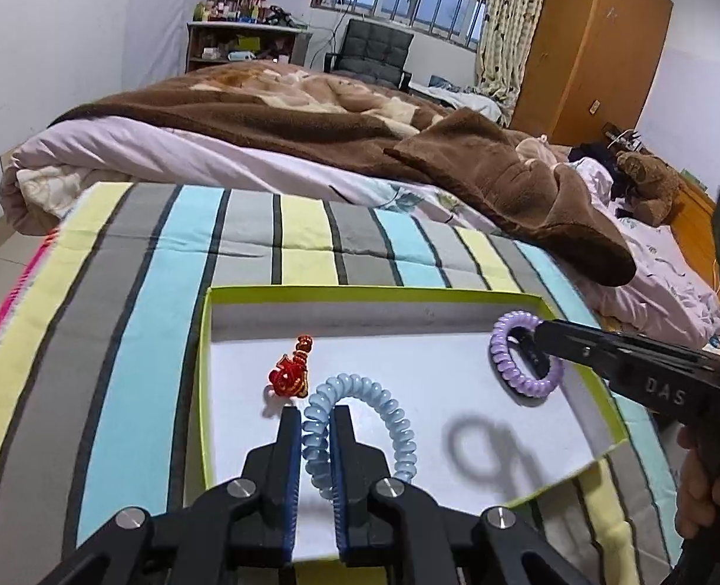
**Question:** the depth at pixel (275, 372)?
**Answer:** About 18.8 cm

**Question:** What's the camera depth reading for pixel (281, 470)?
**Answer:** About 8.0 cm

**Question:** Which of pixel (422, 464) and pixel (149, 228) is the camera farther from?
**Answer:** Pixel (149, 228)

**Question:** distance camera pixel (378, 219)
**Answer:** About 38.0 cm

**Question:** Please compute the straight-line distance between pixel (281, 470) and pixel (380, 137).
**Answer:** About 75.5 cm

